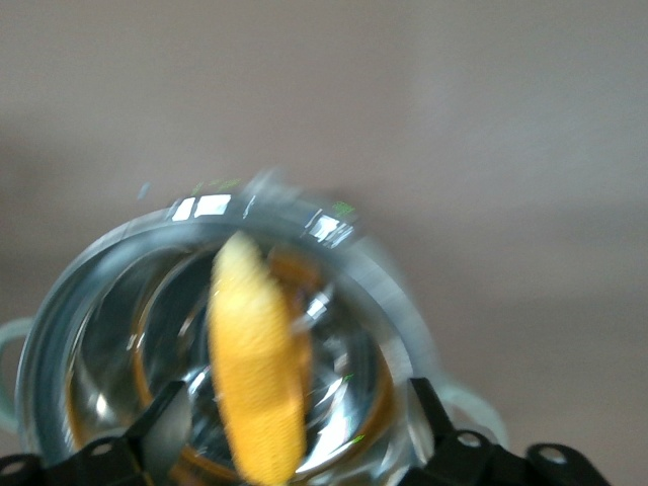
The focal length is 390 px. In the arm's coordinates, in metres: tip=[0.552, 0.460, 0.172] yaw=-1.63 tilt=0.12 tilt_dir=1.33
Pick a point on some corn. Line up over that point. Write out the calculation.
Corn: at (255, 367)
Spot straight below the gripper: (320, 333)
Offset right in the picture ≈ -0.027 m
Offset up in the picture ≈ -0.003 m
Picture right, in the arm's axes = (cos(yaw), sin(yaw)) = (cos(-1.63), sin(-1.63)) = (-0.059, -0.998)
Picture up, in the arm's axes = (-sin(yaw), cos(yaw)) = (0.998, -0.059)
Move = offset right × picture right + offset up × picture up = -0.027 × (-0.059, -0.998) + (-0.003) × (0.998, -0.059) = (-0.001, 0.027) m
Target = tip + move = (0.552, 0.460) + (-0.001, 0.027) = (0.551, 0.487) m
Length of the move = √((-0.001)² + 0.027²) = 0.027 m
Lined up before moving (within 0.02 m)? 0.027 ≥ 0.02, so no
